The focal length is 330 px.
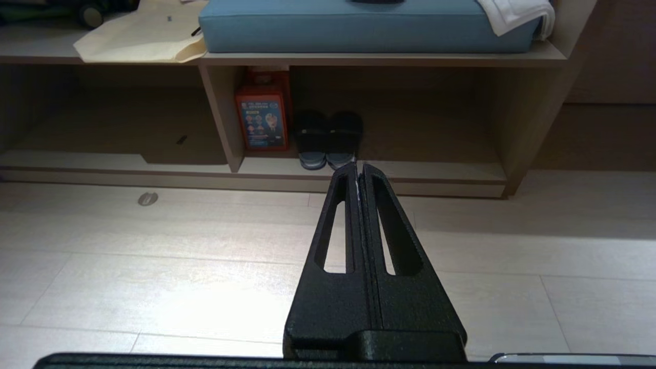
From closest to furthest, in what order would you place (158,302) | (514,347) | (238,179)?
1. (514,347)
2. (158,302)
3. (238,179)

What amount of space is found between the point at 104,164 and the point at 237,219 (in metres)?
0.47

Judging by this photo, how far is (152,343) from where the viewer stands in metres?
0.72

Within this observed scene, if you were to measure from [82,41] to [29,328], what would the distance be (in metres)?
0.67

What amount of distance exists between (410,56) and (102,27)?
0.77 metres

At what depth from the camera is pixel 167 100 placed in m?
1.28

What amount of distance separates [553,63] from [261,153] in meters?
0.79

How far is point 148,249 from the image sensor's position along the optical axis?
89.9 centimetres

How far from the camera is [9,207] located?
3.336ft

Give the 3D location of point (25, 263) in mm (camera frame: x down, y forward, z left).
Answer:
(198, 878, 809)

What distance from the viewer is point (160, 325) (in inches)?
29.61

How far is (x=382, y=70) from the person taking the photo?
49.42 inches

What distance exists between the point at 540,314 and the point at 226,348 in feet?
2.30

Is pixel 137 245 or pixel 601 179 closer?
pixel 137 245

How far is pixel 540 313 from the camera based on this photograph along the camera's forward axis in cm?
75.1

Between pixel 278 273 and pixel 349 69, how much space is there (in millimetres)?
815

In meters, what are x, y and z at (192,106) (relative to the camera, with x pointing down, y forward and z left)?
(-0.309, 1.242, 0.512)

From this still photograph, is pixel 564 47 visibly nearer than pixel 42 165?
Yes

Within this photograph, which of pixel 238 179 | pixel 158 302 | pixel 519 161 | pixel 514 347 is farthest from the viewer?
pixel 238 179

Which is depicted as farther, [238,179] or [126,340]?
[238,179]

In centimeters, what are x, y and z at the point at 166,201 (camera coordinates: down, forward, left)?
(4.0, 102.0, 49.9)

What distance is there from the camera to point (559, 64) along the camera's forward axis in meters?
0.70

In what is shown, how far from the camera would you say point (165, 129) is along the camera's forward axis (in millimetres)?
1148
